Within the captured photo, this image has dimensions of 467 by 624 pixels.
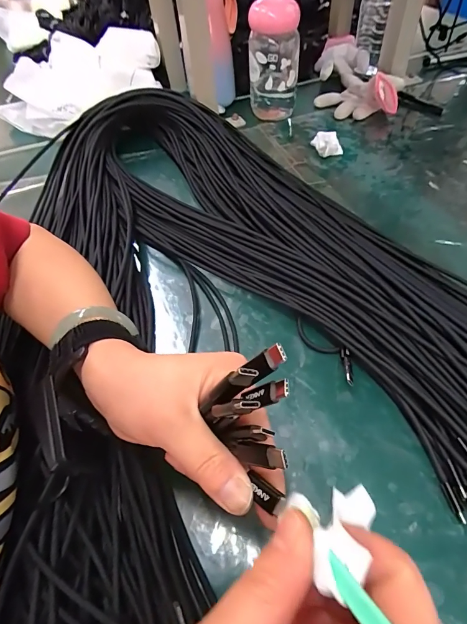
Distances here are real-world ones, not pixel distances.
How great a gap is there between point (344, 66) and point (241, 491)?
0.741 m

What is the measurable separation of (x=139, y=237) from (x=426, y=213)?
1.118ft

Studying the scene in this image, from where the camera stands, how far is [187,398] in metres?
0.161

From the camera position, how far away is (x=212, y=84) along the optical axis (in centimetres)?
58.0

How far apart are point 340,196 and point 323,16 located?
1.937 feet

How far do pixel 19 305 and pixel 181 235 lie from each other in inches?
7.58

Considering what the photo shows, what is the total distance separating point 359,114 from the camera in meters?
0.583

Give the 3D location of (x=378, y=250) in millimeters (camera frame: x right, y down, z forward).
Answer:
(149, -61, 363)

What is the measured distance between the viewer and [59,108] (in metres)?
0.605

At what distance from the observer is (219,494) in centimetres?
14.5

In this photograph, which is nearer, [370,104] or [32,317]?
[32,317]

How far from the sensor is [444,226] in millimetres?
411

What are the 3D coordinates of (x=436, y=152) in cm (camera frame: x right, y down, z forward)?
(28.8, -22.1, 51.3)

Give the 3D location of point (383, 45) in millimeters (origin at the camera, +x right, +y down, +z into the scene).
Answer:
(261, -453, 647)

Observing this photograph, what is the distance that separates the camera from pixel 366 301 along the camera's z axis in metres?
0.302

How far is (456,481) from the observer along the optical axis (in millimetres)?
222

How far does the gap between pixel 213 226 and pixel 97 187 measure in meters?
0.155

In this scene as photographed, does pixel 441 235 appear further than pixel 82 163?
No

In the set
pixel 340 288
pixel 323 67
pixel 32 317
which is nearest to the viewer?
pixel 32 317

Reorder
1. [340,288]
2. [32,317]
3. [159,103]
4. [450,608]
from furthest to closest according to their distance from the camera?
[159,103] → [340,288] → [32,317] → [450,608]

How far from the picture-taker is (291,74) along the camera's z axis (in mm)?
547

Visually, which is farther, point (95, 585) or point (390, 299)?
point (390, 299)

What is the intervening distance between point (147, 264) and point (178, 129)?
0.797ft
